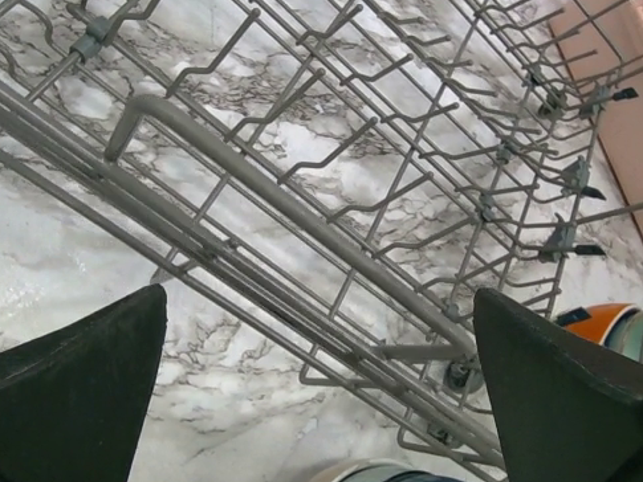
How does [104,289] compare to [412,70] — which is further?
[412,70]

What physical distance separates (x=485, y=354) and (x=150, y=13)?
0.339 metres

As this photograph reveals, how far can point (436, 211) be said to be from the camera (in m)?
0.472

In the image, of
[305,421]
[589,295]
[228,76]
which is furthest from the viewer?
[589,295]

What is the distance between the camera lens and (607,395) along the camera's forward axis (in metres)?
0.073

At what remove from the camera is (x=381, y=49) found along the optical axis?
0.475m

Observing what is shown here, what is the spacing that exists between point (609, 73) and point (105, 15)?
54.1 centimetres

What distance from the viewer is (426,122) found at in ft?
1.548

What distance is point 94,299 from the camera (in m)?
0.309

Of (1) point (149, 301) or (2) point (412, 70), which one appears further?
(2) point (412, 70)

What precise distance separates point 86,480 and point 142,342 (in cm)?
3.5

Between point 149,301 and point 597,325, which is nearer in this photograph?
point 149,301

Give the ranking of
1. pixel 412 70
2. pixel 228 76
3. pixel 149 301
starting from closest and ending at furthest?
pixel 149 301
pixel 228 76
pixel 412 70

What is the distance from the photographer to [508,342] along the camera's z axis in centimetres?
11.7

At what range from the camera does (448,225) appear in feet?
1.563

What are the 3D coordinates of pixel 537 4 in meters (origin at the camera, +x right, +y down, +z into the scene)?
(0.279, -0.305, 0.650)

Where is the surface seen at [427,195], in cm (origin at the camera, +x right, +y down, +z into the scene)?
(9.7, -4.2, 47.0)

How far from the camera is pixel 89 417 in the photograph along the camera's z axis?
0.107 metres

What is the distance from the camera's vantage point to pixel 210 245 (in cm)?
18.9

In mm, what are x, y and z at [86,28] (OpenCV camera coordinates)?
(-142, -129, 315)

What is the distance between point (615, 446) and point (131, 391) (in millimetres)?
103

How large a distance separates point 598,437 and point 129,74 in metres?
0.350

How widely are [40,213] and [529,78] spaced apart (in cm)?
51.9
